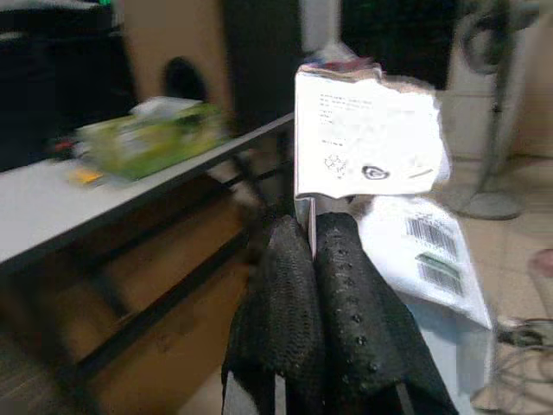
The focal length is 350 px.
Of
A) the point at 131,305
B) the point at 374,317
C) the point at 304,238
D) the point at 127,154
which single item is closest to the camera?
the point at 374,317

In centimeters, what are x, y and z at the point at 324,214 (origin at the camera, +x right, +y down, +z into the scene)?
(1.3, 0.2, 9.9)

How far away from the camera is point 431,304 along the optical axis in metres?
0.11

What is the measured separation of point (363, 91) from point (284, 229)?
0.254ft

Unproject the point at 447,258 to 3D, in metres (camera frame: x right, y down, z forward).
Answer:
(0.059, 0.018, 0.123)

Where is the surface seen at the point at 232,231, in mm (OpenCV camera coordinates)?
(-117, 59, 884)

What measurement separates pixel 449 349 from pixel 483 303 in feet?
0.07

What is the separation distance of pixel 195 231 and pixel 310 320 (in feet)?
2.51

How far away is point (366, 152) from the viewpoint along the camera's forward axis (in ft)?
0.40

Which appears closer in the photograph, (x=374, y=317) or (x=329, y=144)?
(x=374, y=317)

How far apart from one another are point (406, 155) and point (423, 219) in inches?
1.02

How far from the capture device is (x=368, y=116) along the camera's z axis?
131 mm

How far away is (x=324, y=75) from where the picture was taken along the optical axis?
0.14 m

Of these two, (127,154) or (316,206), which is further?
(127,154)

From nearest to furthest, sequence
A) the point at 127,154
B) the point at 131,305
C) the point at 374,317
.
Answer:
the point at 374,317 < the point at 127,154 < the point at 131,305

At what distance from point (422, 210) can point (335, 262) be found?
0.08m

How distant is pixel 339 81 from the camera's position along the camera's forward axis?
13.8 cm

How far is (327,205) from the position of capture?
103mm

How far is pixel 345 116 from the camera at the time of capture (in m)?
0.13

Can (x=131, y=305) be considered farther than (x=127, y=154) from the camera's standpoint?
Yes

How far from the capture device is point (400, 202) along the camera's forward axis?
134mm

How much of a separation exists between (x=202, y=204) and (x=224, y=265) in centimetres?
18.8

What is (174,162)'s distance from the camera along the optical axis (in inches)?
23.77
